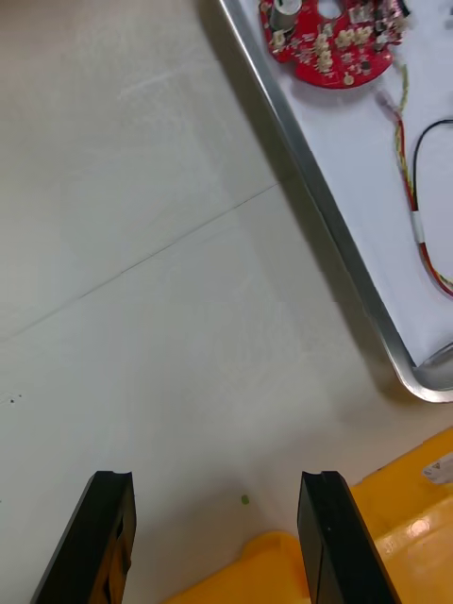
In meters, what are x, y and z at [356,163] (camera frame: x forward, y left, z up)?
(0.255, -0.095, 0.095)

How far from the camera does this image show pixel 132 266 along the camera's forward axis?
0.246 m

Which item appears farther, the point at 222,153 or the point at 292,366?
the point at 292,366

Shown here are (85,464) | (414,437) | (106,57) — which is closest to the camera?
(106,57)

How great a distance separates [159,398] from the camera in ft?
0.849

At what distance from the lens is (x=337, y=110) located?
0.250 metres

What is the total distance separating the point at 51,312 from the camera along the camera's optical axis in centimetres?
24.4

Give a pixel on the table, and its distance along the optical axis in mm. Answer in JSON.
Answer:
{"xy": [142, 282], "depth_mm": 248}

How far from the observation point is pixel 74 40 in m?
0.225

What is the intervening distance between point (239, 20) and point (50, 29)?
0.116 meters

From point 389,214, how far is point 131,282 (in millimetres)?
185

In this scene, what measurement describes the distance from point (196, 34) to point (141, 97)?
0.054 meters

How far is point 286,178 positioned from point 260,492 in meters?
0.228

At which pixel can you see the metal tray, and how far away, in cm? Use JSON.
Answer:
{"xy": [320, 203], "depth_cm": 24.5}

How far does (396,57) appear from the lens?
250 millimetres

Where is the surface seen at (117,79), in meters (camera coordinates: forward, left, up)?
(0.231, 0.063, 0.139)

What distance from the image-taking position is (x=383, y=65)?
232 mm

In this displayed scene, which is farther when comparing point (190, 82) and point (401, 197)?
point (401, 197)

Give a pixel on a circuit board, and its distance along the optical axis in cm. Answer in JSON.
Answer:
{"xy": [329, 42], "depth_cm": 22.8}

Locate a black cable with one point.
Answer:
(415, 166)

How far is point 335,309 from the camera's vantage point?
26.6cm
